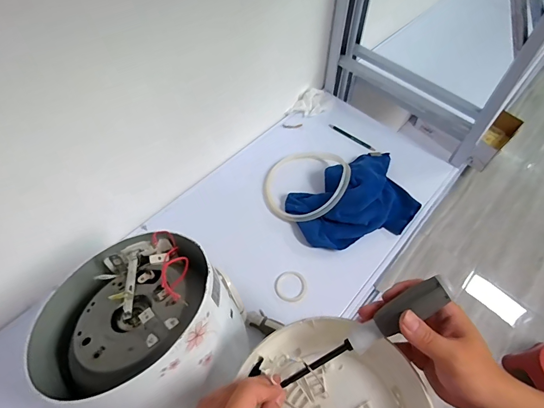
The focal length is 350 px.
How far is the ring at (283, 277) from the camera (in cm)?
63.2
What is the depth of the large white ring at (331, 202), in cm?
74.3
